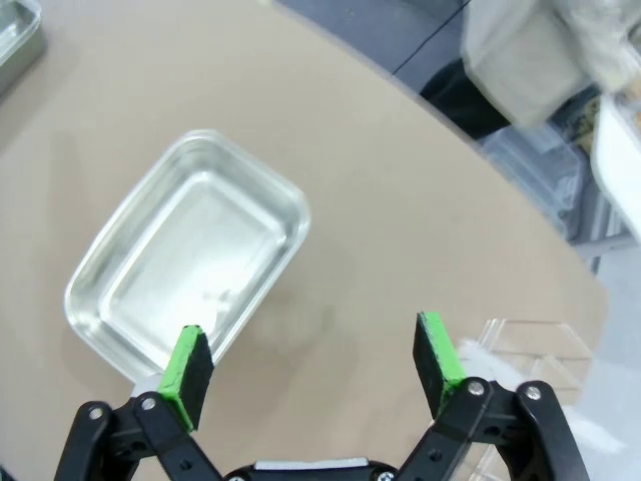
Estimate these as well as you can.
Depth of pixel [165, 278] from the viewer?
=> About 298 mm
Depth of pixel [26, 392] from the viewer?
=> About 244 mm
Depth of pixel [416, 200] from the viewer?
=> About 366 mm
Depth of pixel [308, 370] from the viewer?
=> About 313 mm
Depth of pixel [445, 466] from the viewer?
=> About 66 mm
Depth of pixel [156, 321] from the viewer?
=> About 289 mm
